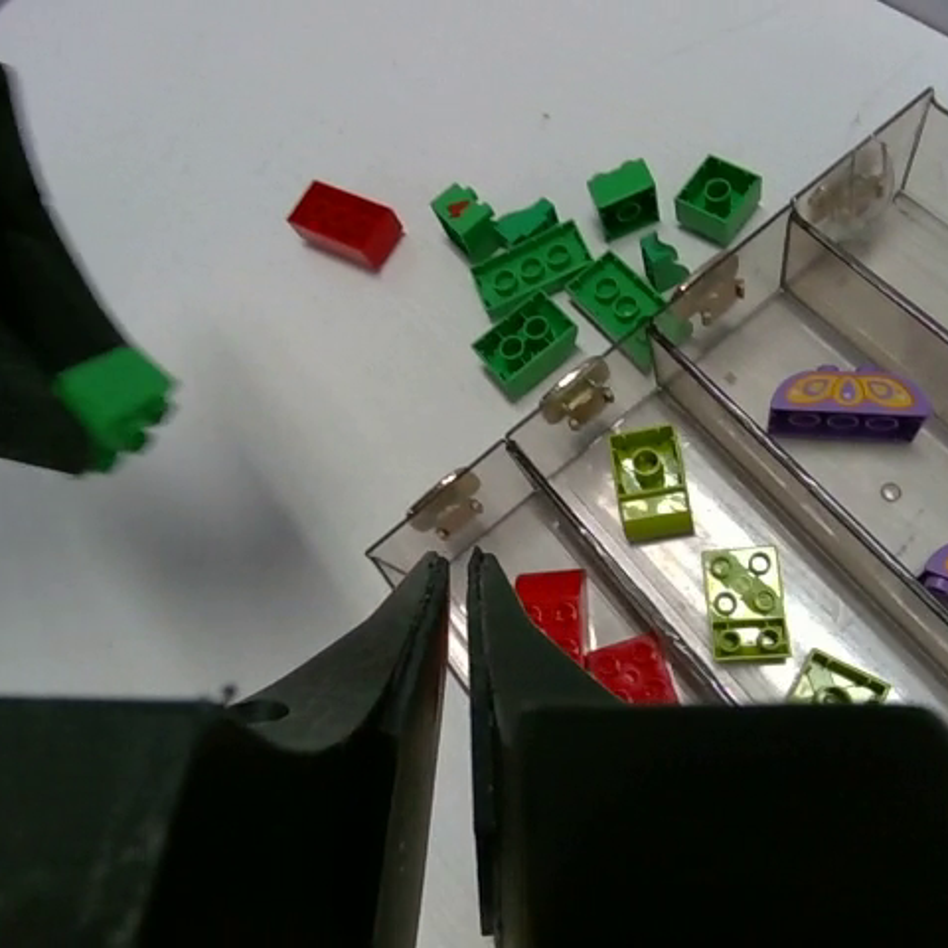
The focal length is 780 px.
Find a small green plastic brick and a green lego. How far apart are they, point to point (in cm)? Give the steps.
Small green plastic brick: at (717, 198), depth ≈ 40.5 cm
Green lego: at (528, 344), depth ≈ 40.5 cm
Difference across the image ≈ 12.6 cm
Depth difference = 40.5 - 40.5 = 0.0 cm
Distance = √(difference across the image² + depth difference²) = √(12.6² + 0.0²) = 12.6 cm
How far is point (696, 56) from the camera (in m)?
0.45
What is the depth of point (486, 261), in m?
0.43
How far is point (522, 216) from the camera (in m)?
0.43
